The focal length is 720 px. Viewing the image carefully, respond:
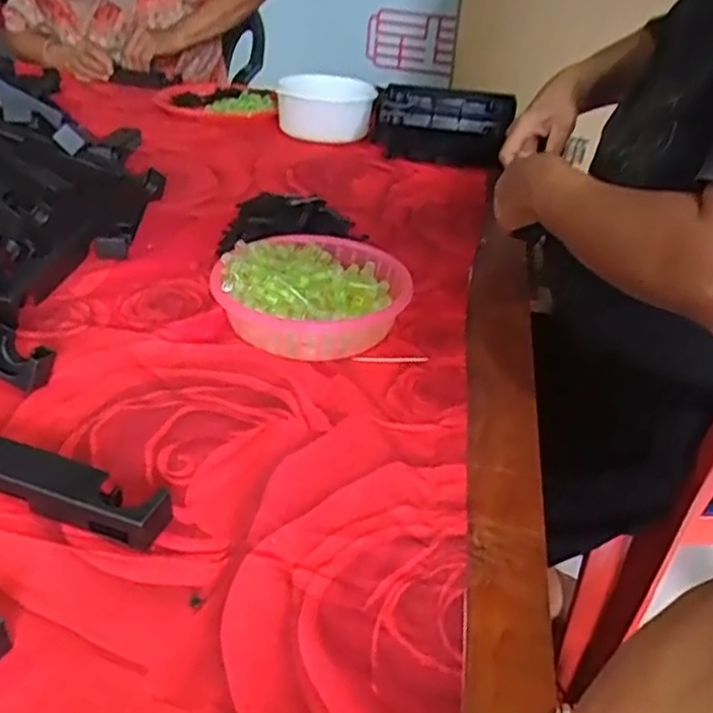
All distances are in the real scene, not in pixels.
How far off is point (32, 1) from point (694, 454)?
4.368 feet

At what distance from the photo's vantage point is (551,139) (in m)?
0.872

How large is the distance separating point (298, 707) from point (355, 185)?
728mm

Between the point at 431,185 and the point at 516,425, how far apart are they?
0.526m

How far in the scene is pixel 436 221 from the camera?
865mm

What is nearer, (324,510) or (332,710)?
(332,710)

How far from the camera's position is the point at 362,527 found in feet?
1.450

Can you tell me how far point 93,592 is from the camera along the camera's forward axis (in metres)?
0.389

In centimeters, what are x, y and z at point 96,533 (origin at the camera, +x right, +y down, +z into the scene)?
(-15.2, 10.4, 42.1)

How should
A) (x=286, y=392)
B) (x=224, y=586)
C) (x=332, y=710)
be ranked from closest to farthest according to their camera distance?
(x=332, y=710), (x=224, y=586), (x=286, y=392)

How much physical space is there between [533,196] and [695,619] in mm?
398

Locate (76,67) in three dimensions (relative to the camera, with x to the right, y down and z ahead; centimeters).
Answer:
(-49.5, -51.2, 126.9)

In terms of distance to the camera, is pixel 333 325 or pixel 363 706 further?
pixel 333 325

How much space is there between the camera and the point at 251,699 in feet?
1.111

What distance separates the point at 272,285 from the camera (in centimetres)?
58.5

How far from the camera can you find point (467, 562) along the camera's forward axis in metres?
0.428

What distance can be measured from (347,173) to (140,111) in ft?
1.244

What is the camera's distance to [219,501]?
1.467 feet

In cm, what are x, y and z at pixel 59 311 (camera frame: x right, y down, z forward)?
(-25.8, -3.9, 62.2)

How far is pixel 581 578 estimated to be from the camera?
86.2 cm

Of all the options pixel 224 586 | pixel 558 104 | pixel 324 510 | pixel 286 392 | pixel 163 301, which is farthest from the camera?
pixel 558 104

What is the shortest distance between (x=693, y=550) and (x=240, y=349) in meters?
0.534

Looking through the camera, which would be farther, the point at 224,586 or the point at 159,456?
the point at 159,456
